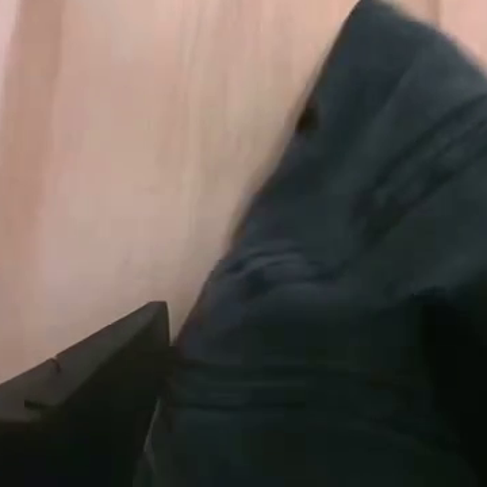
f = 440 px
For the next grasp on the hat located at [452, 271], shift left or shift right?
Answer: For the hat located at [452, 271], it's right.
